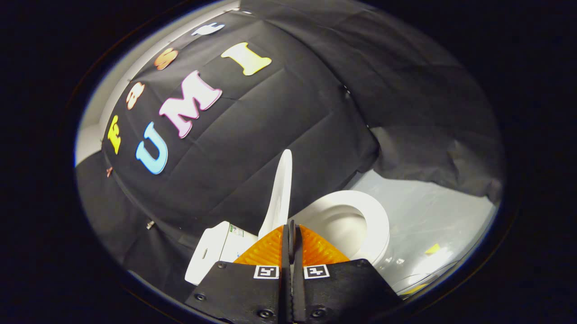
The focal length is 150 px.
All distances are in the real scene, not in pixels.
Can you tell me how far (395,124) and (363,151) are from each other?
0.846 ft

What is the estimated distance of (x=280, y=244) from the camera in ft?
0.329

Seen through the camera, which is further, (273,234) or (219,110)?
(219,110)

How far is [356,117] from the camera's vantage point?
70.5cm

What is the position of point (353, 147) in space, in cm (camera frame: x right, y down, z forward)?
(31.8, -12.6, 72.9)

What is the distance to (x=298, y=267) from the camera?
7.1cm

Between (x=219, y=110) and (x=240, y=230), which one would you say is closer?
(x=240, y=230)

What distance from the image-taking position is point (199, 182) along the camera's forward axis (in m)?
0.688

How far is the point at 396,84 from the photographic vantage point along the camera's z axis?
0.405m

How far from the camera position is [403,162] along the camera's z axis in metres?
0.590

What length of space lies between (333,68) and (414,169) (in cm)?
70.3

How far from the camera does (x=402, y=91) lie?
409 mm

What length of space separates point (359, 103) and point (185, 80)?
0.977m

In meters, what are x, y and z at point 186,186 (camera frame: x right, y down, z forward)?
(-0.619, 0.126, 0.692)

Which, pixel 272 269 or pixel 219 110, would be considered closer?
pixel 272 269

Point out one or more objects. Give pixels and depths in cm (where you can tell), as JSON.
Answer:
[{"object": "glossy white oval toilet seat", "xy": [376, 225]}, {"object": "thin white plastic toilet lid", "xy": [280, 191]}, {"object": "creased black cloth wall", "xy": [270, 126], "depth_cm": 63.5}, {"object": "boxy white cistern", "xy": [216, 252]}]

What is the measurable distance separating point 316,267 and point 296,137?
2.090ft

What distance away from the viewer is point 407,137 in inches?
21.61
